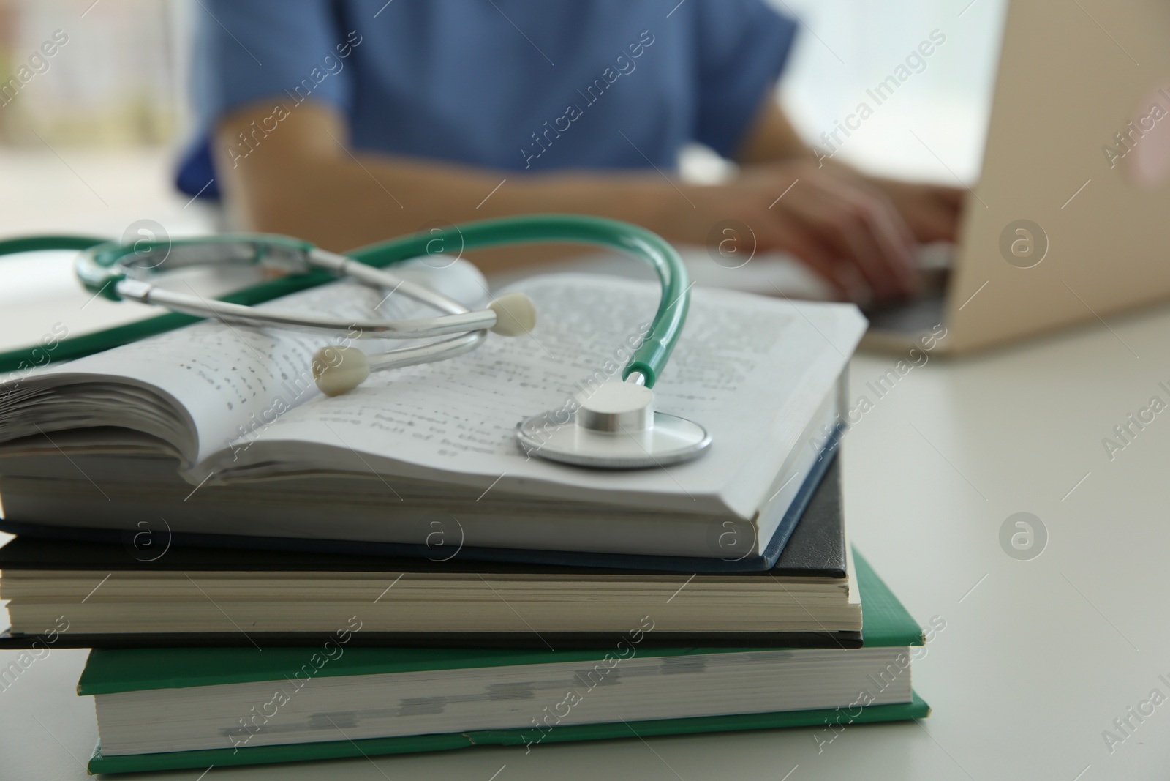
[request] Estimate the distance from the camera to the stethoscope chest piece. Use cm. Return JSON.
[reply] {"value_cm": 31.7}
